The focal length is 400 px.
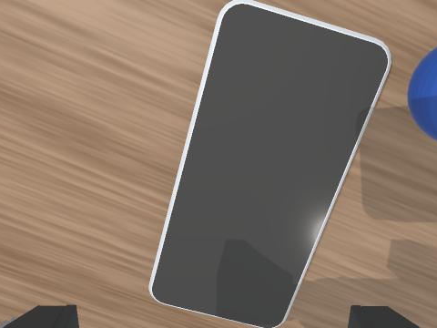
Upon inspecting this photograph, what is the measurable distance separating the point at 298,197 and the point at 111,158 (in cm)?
9.1

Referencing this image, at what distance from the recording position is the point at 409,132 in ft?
0.600

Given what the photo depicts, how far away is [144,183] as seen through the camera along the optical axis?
0.198m

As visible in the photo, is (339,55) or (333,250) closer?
(339,55)

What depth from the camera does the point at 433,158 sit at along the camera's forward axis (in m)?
0.186

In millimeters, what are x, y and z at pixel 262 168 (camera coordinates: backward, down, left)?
(-183, 2, -20)

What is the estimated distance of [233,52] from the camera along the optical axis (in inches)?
6.55

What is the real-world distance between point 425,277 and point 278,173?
10.2 centimetres

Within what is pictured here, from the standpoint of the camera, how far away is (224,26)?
163 millimetres

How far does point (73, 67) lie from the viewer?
0.180 m

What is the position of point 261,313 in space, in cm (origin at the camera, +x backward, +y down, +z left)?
(-21.1, 7.9, -2.3)

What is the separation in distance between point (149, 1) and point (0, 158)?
105mm

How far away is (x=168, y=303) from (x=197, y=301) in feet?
0.049

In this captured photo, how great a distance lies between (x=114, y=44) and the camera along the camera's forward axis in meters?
0.176

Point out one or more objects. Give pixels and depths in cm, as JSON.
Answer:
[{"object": "phone", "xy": [264, 160], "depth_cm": 18.2}]

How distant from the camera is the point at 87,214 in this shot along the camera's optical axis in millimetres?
205
